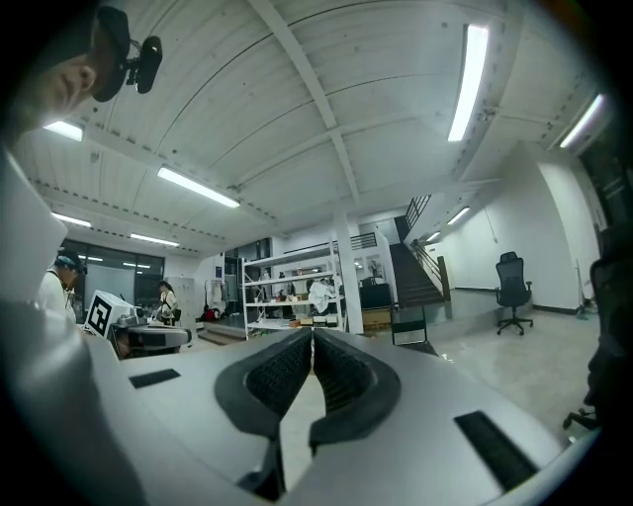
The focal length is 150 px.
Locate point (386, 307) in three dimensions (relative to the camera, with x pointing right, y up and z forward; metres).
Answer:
(1.917, -1.426, 3.649)

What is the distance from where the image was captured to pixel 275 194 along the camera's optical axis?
2.527 metres

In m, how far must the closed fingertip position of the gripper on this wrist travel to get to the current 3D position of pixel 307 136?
2.007

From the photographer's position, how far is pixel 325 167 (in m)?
2.041

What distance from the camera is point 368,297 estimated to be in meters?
3.869

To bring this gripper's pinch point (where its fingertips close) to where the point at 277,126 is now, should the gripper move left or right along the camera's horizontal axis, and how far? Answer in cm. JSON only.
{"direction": "left", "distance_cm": 39.3}

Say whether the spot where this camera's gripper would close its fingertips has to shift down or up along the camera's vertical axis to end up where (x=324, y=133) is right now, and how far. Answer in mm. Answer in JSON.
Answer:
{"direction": "up", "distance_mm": 1276}

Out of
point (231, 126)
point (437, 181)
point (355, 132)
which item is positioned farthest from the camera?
point (437, 181)

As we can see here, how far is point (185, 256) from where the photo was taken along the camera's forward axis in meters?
4.440

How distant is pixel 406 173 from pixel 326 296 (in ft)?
8.163

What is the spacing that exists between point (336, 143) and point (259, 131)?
878 millimetres

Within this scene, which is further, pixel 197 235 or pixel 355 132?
pixel 197 235

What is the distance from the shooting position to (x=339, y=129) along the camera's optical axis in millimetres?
1247

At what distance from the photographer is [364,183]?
245.5 centimetres

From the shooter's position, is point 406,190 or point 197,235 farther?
point 197,235

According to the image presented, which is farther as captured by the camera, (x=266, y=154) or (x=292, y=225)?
(x=292, y=225)

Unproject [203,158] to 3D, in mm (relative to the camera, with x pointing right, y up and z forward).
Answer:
(-1430, 1238, 1474)

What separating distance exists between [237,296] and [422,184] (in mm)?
7442

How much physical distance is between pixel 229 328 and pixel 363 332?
3.459 m

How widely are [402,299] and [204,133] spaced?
5710 mm

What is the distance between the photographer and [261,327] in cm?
250.0

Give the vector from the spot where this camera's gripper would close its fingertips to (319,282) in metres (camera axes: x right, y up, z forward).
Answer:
(0.100, -0.400, 2.307)

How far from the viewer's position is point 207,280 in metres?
4.921

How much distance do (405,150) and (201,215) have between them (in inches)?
154.13

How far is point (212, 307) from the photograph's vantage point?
477.4 centimetres

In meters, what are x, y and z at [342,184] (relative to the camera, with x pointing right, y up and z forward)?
(0.496, 1.226, 2.451)

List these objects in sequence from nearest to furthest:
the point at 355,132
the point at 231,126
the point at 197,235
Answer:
the point at 231,126 → the point at 355,132 → the point at 197,235
